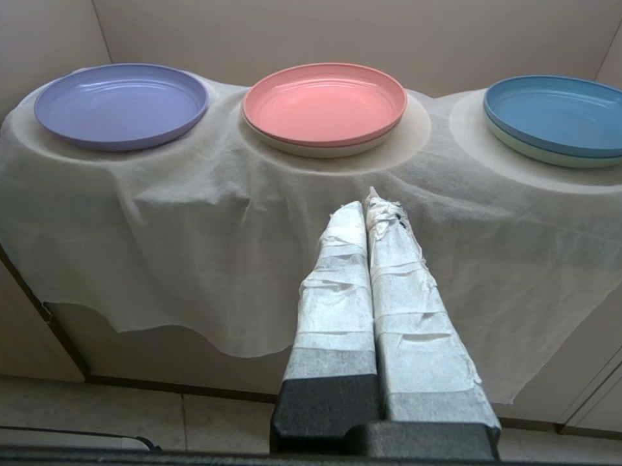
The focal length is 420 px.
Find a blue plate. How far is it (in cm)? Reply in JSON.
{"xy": [569, 115], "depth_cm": 53.7}
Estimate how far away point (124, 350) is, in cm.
66.4
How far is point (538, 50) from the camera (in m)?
0.648
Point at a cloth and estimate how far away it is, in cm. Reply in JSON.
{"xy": [163, 235], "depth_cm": 46.6}
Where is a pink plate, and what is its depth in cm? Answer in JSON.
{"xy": [321, 104], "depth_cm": 53.8}
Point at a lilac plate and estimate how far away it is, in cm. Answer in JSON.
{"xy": [120, 107], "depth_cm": 53.1}
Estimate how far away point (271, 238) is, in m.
0.472
